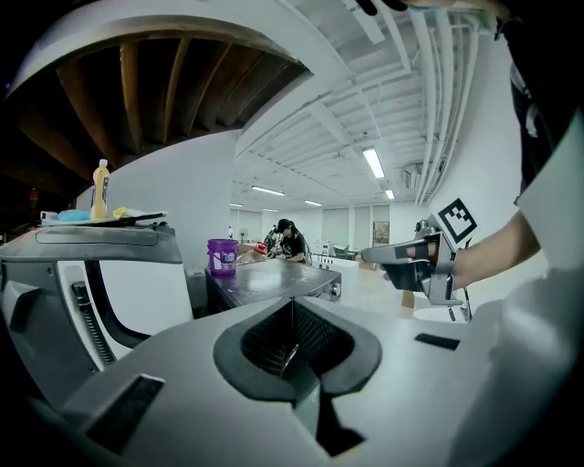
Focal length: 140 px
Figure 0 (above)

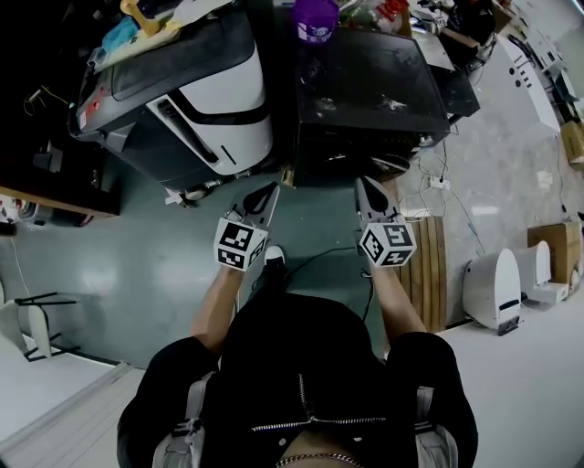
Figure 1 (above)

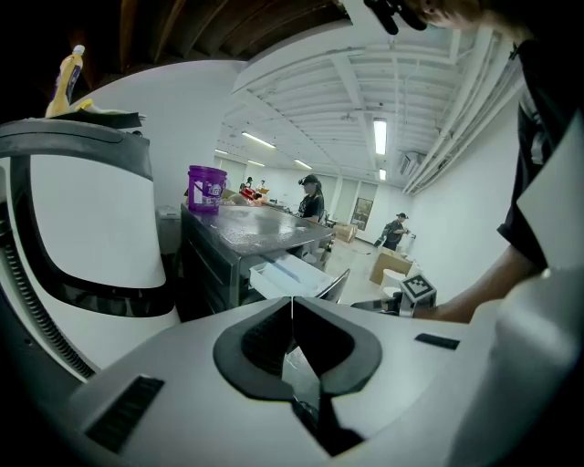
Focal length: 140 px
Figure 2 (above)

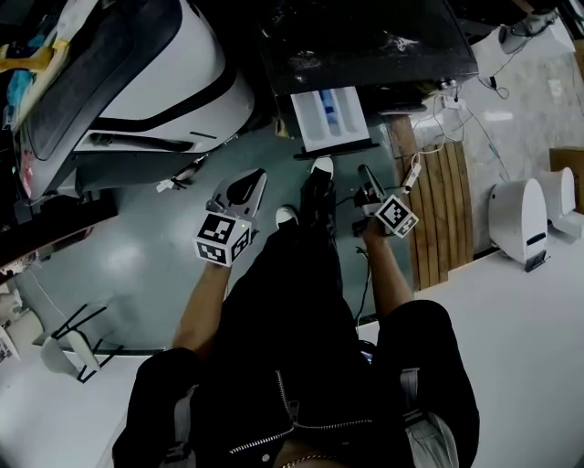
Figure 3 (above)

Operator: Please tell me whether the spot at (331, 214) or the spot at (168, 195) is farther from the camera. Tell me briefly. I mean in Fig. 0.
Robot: I'd go with the spot at (331, 214).
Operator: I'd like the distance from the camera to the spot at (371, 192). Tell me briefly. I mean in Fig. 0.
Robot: It's about 456 centimetres away.
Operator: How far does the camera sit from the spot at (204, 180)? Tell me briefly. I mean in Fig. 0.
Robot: I'd say 144 centimetres.
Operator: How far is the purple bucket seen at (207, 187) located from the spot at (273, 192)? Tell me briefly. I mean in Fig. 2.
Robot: About 504 centimetres apart.
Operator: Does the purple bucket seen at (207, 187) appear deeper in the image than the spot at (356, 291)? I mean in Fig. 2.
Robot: no
